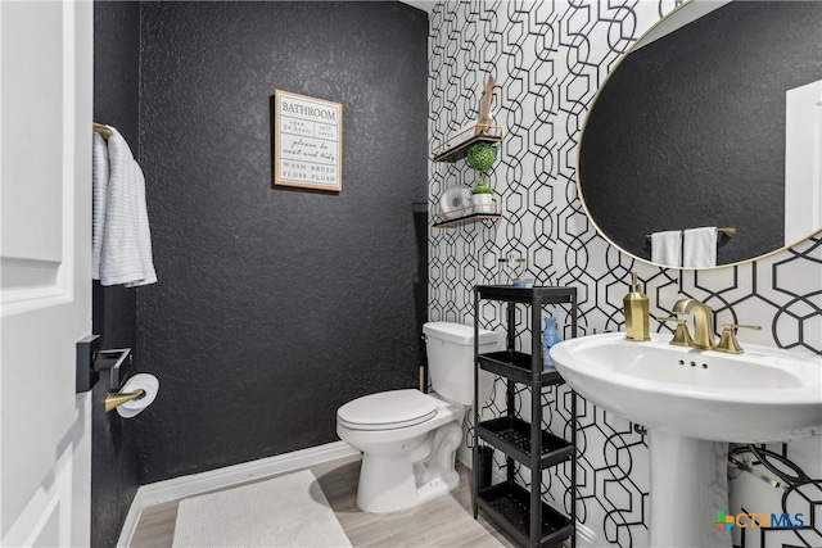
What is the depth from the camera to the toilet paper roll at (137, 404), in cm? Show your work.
Edge pixels: (117, 412), (156, 377)
Actual span parallel to the image plane ≈ 18.5 cm
Span in pixels = √((156 − 117)² + (412 − 377)²) = 52 px
Focal length ≈ 390 px
Depth = focal length × actual span / span in pixels = 390 × 18.5 / 52 = 138.8 cm
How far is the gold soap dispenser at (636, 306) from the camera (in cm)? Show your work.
Edge pixels: (634, 272), (638, 341)
Actual span parallel to the image plane ≈ 21.4 cm
Span in pixels = √((638 − 634)² + (341 − 272)²) = 69 px
Depth = focal length × actual span / span in pixels = 390 × 21.4 / 69 = 121.0 cm
